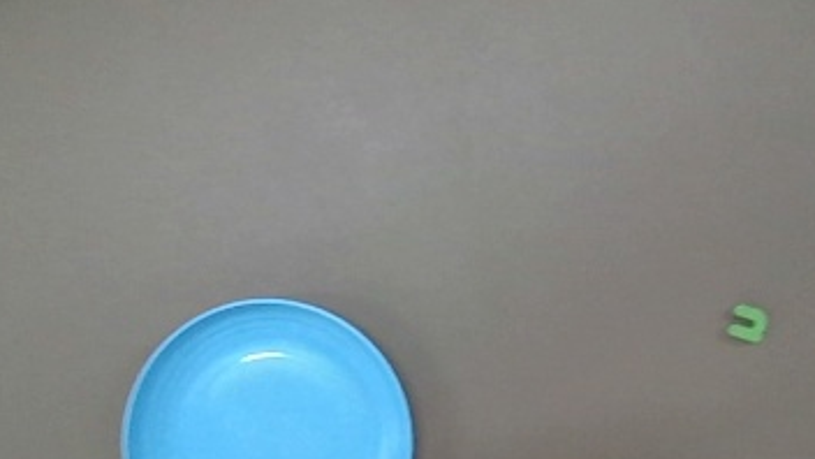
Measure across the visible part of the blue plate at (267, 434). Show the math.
Actual size ≈ 19.7 cm
Opposite edges: (123, 443), (410, 443)
Apparent size = 410 - 123 = 287 px
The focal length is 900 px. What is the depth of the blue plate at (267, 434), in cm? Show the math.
Depth = focal length * actual size / apparent size = 900 * 19.7 / 287 = 61.8 cm
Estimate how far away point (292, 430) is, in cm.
62.7
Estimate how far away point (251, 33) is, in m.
0.637
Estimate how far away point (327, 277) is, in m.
0.636
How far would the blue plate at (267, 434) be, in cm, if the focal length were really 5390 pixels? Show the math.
Depth = focal length * actual size / apparent size = 5390 * 19.7 / 287 = 370.0 cm
